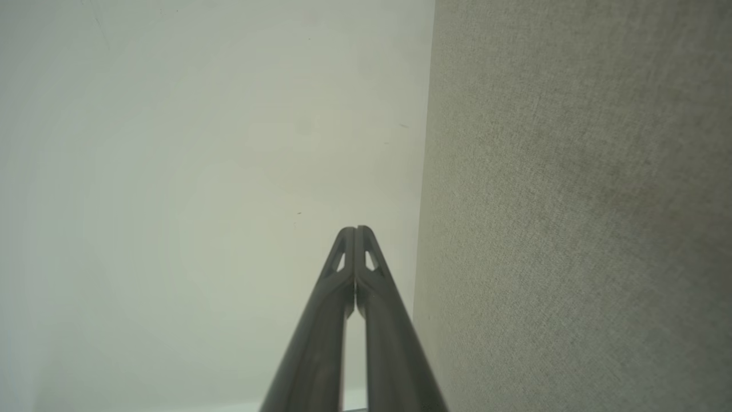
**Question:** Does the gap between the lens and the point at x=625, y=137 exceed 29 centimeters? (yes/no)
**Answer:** No

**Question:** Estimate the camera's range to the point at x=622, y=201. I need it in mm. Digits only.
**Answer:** 126

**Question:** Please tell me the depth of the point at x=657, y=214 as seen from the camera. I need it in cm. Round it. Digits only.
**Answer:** 11

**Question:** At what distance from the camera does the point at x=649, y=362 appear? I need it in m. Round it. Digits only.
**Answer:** 0.12

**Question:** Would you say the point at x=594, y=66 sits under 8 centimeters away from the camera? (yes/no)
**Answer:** No

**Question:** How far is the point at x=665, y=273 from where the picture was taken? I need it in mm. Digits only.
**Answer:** 112

